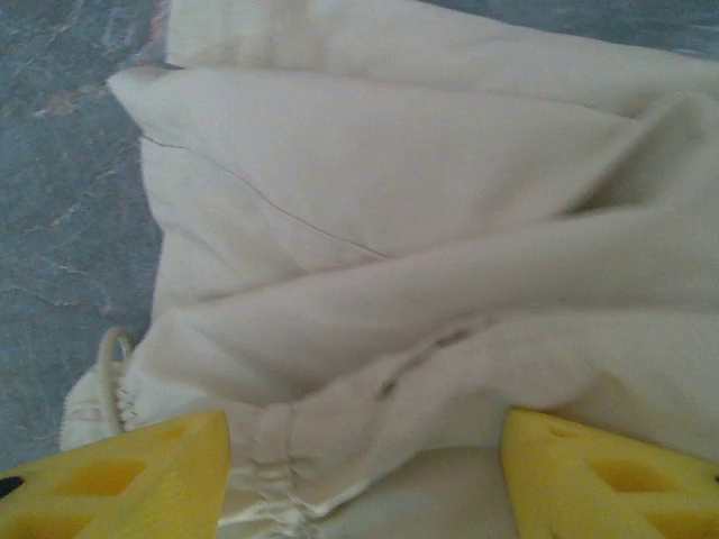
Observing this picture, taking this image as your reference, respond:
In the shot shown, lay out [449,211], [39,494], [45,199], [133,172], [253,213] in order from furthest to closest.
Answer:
1. [45,199]
2. [133,172]
3. [253,213]
4. [449,211]
5. [39,494]

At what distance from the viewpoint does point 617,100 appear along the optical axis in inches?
4.07

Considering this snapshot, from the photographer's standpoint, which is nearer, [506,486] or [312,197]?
[506,486]

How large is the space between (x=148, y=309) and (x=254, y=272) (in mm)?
99

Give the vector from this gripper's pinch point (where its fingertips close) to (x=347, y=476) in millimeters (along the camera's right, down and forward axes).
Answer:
(-4, 13, 6)

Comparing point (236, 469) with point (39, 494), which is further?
point (236, 469)

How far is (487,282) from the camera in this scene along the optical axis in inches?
3.90

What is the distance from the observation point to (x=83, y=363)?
0.25 m

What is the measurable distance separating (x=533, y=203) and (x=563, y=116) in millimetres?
20

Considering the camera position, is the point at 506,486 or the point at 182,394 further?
the point at 182,394

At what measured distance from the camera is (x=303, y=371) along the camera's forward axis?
0.12 m

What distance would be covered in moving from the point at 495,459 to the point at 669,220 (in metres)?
0.06

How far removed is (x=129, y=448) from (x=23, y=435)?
1.027 ft

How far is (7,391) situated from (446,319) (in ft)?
1.09

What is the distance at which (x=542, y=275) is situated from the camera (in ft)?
0.31

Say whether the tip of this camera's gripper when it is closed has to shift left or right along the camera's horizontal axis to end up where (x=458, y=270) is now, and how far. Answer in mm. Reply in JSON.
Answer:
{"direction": "right", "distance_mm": 21}

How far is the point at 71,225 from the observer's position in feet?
0.73

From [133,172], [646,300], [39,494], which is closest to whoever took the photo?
[39,494]

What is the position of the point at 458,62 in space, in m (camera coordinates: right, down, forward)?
(0.026, -0.056, 0.120)

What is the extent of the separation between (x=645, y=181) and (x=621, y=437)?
53 millimetres

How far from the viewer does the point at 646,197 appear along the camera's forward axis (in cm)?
9.1

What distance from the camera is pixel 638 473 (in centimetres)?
7.0

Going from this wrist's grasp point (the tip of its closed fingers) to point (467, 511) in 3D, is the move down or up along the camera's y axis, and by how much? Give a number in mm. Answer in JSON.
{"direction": "down", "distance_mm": 19}

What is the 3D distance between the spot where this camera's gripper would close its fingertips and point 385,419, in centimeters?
0.7

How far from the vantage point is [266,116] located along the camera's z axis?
0.428 feet

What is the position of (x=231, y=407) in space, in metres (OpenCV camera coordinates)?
(-0.037, 0.039, 0.121)

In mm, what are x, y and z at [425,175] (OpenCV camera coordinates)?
(16, -23, 112)
